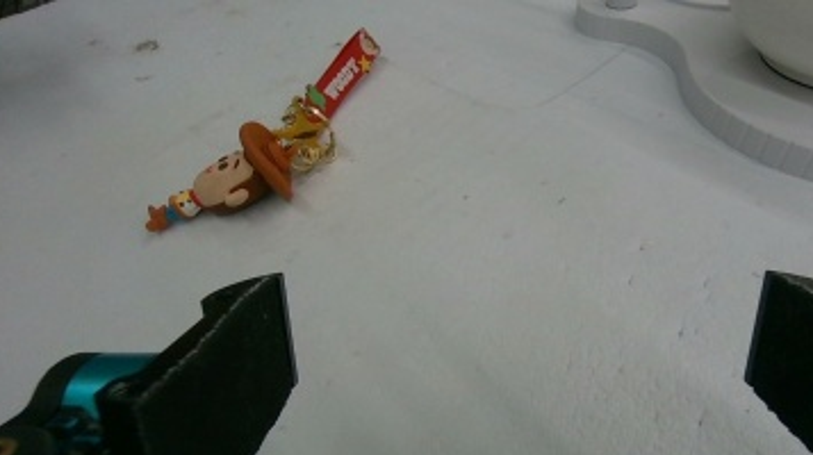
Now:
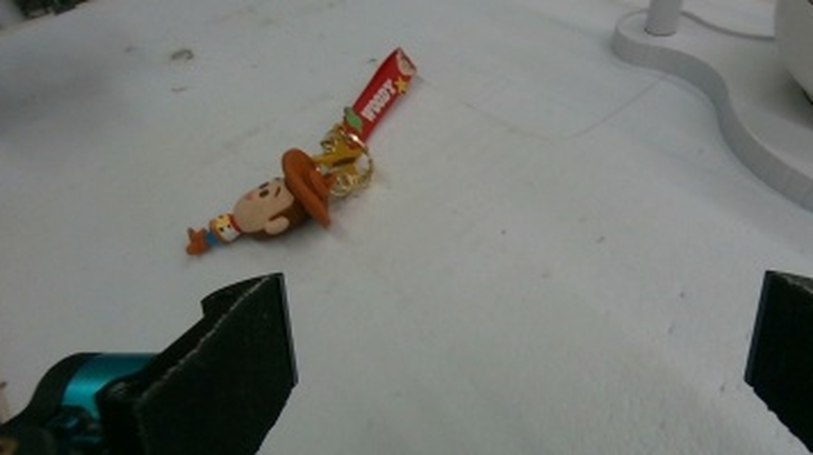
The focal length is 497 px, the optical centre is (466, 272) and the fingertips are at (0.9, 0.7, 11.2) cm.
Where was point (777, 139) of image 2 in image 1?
[735, 101]
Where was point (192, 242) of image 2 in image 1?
[152, 219]
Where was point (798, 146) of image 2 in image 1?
[755, 106]
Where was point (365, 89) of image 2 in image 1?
[328, 69]
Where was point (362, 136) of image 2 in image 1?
[325, 113]
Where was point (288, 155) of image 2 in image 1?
[245, 128]
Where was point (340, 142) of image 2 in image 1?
[300, 115]
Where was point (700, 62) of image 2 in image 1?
[660, 32]
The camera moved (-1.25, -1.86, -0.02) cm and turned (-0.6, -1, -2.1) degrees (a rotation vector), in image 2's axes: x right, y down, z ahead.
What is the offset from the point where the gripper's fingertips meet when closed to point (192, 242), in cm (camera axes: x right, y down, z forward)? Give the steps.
Same point in image 1: (152, 219)
Lens distortion: small
Without the rotation = (152, 219) rotated by (0.6, 1, 2.1) degrees = (166, 203)
Disparity in y = 203 − 242 = -39 px
Pixels from centre = 203 − 272 = -69 px
Depth = (focal length × move down − pixels from centre × move ahead) ÷ disparity = (497 × (-1.86) − (-69) × (-0.02)) ÷ (-39) = (-924.42 − 1.38) ÷ (-39) = -925.8 ÷ (-39) = 23.7 cm
Right of the camera = (x − centre x) × depth ÷ focal length = (192 − 466) × 23.7 ÷ 497 = -13.1 cm
Down from the camera = (y − centre y) × depth ÷ focal length = (242 − 272) × 23.7 ÷ 497 = -1.4 cm
From the fingertips = (right, down, depth) − fingertips = (-13.1, -1.4, 23.7) − (0.9, 0.7, 11.2) = (-14.0, -2.1, 12.5) cm
Is that point where the fingertips would close? no
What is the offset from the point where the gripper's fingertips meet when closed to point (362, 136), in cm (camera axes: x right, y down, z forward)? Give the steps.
Same point in image 1: (325, 113)
Lens distortion: small
Without the rotation = (325, 113) rotated by (0.6, 1, 2.1) degrees = (340, 103)
Disparity in y = 103 − 136 = -33 px
Pixels from centre = 103 − 272 = -169 px
Depth = (focal length × move down − pixels from centre × move ahead) ÷ disparity = (497 × (-1.86) − (-169) × (-0.02)) ÷ (-33) = (-924.42 − 3.38) ÷ (-33) = -927.8 ÷ (-33) = 28.1 cm
Right of the camera = (x − centre x) × depth ÷ focal length = (362 − 466) × 28.1 ÷ 497 = -5.9 cm
Down from the camera = (y − centre y) × depth ÷ focal length = (136 − 272) × 28.1 ÷ 497 = -7.7 cm
From the fingertips = (right, down, depth) − fingertips = (-5.9, -7.7, 28.1) − (0.9, 0.7, 11.2) = (-6.8, -8.4, 16.9) cm
Is that point where the fingertips would close? no
